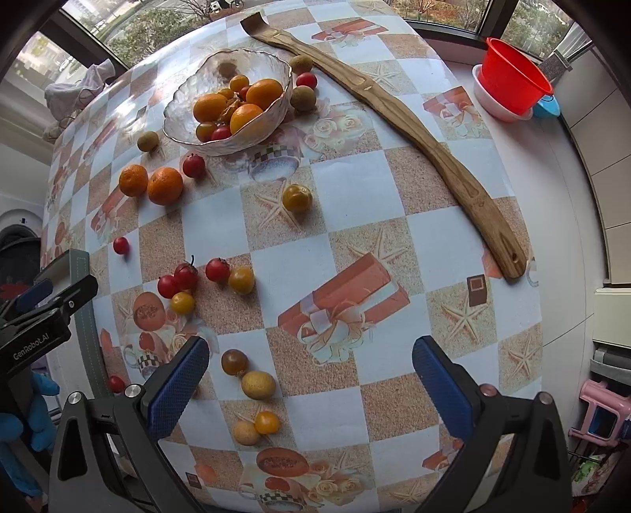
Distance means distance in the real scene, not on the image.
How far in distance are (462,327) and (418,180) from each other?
0.131 metres

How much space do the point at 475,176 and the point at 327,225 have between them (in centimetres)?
14.8

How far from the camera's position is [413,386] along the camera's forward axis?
0.174 meters

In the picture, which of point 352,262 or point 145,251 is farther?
point 145,251

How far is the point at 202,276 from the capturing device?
0.205 metres

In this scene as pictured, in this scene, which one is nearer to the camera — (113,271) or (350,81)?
(350,81)

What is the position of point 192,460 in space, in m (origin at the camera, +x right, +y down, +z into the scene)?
(-0.139, 0.227, 0.196)

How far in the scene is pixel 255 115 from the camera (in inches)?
6.84

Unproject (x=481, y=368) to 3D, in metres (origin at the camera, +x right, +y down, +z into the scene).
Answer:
(0.154, 0.088, 0.163)

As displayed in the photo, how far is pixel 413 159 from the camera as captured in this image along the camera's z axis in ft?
0.606

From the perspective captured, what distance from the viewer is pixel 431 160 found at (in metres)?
0.177

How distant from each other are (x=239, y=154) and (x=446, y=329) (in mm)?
243

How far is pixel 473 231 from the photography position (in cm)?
17.4

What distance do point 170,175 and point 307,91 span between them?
5.87 inches

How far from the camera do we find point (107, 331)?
0.221 meters

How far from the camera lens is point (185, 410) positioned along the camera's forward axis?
0.200 meters
